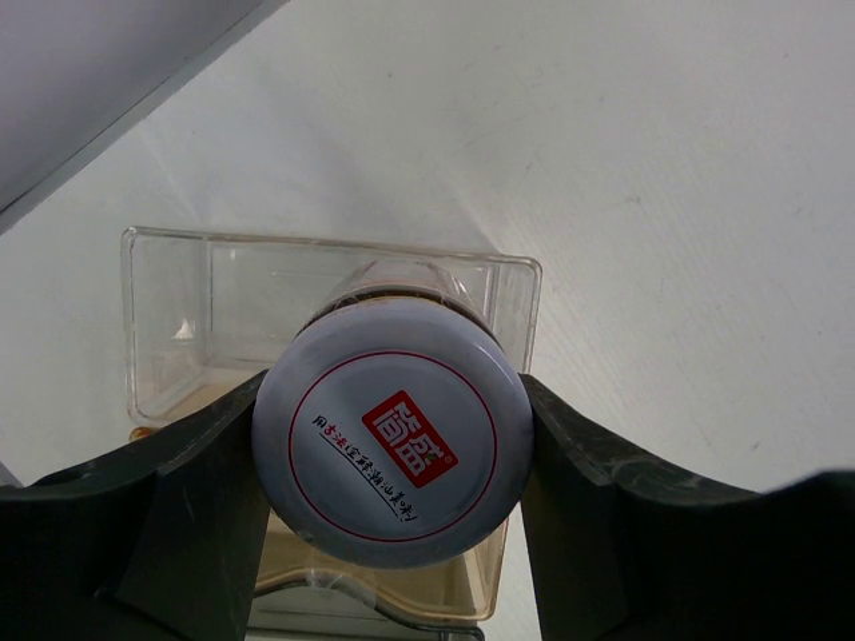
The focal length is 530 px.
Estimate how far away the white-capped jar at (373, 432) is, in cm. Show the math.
Real span ≈ 5.8 cm
Edge pixels: (270, 497), (503, 353)
Span in the image = sqrt((503 - 270)^2 + (497 - 353)^2) = 274 px
Depth = focal length * real span / span in the image = 530 * 5.8 / 274 = 11.2 cm
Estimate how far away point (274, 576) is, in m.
0.250
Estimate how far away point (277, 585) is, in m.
0.248
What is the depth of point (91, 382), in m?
0.276
